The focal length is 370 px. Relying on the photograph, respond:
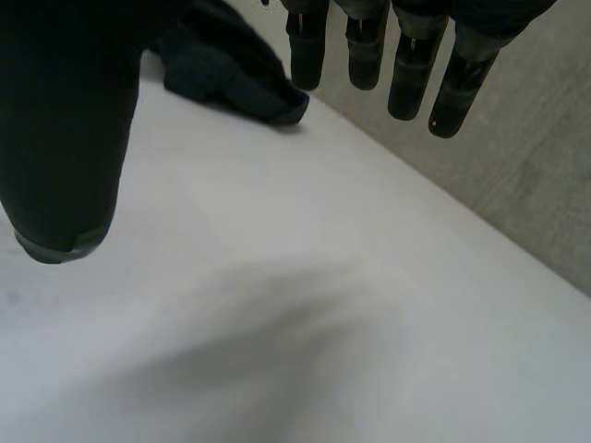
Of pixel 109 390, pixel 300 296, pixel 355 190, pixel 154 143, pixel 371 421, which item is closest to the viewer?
pixel 109 390

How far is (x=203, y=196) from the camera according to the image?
326 mm

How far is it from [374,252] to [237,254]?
6.09 inches

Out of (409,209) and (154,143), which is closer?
(154,143)

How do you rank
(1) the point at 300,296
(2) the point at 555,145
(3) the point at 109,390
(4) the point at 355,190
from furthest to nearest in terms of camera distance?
(2) the point at 555,145 → (4) the point at 355,190 → (1) the point at 300,296 → (3) the point at 109,390

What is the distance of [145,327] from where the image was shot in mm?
199

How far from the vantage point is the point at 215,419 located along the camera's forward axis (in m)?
0.172

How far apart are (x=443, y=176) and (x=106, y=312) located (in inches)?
25.81

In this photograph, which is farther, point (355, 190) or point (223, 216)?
point (355, 190)

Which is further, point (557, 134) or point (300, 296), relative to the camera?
point (557, 134)

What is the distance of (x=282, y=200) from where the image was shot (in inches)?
14.92

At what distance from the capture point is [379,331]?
272 millimetres

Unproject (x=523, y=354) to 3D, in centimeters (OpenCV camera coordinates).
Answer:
(21.1, 12.5, 32.9)

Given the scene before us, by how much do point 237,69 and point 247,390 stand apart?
1.535ft

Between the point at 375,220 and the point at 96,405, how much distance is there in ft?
1.128

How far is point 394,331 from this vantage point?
28.0cm

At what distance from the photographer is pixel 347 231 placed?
0.384 meters

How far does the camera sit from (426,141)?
72.5 cm

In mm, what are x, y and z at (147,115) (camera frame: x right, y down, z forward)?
(-168, -119, 421)

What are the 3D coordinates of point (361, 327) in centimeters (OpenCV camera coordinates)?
(5.1, 8.0, 26.8)

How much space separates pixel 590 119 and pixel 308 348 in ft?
1.911

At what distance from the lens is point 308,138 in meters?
0.597

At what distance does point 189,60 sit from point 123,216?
0.339 meters
